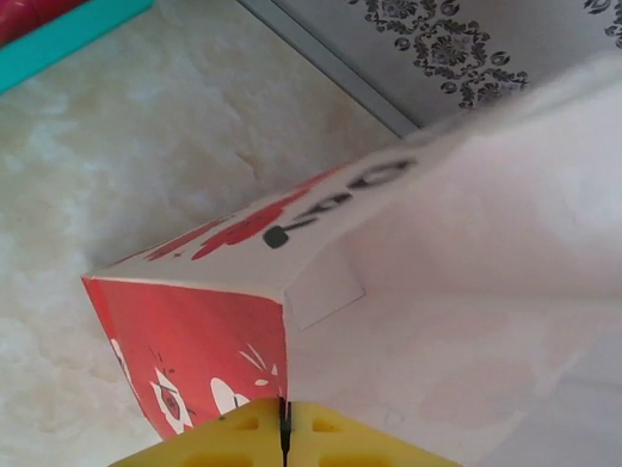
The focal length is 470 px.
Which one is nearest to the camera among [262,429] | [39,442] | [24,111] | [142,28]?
[262,429]

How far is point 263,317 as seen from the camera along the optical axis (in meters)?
0.088

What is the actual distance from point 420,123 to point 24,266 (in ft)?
1.247

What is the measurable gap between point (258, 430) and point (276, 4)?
1.391ft

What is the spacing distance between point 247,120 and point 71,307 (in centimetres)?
19.8

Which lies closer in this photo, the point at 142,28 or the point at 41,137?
the point at 41,137

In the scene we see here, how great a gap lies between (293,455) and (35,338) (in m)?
0.291

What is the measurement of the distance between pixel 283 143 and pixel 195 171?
0.082 meters

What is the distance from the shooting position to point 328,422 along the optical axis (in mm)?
81

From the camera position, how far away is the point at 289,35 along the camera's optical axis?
42.2 centimetres

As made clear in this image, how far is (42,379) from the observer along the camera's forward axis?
294 mm

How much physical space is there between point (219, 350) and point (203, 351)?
0.042ft

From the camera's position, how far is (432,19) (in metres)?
0.387

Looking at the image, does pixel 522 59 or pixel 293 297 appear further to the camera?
pixel 522 59

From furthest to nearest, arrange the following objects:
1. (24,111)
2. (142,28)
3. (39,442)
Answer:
1. (142,28)
2. (24,111)
3. (39,442)

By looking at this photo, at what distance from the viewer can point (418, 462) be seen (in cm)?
6.7

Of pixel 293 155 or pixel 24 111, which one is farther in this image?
pixel 293 155

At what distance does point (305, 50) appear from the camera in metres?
0.428

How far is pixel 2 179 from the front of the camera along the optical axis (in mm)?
299

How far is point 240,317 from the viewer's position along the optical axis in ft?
0.316

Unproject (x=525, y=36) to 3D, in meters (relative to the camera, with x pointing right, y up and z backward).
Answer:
(0.162, 0.148, -0.368)

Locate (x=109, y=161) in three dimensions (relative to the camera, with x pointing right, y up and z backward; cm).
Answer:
(-14.6, 5.2, -33.2)

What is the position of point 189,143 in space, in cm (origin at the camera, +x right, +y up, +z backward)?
(-9.5, 6.9, -36.3)
